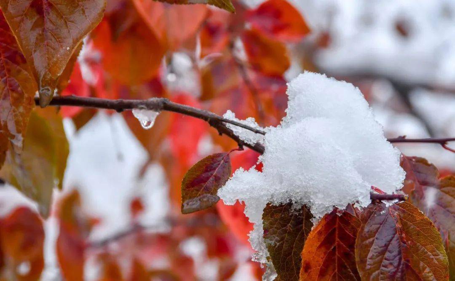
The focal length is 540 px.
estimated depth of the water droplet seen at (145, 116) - 0.207 m
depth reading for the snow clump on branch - 0.179 m
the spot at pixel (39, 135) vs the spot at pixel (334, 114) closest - The spot at pixel (334, 114)
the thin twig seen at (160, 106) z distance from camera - 0.192 m
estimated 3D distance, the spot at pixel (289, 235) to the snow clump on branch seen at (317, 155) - 0.028 m
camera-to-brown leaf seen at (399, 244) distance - 0.171 m
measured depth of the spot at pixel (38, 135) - 0.229 m
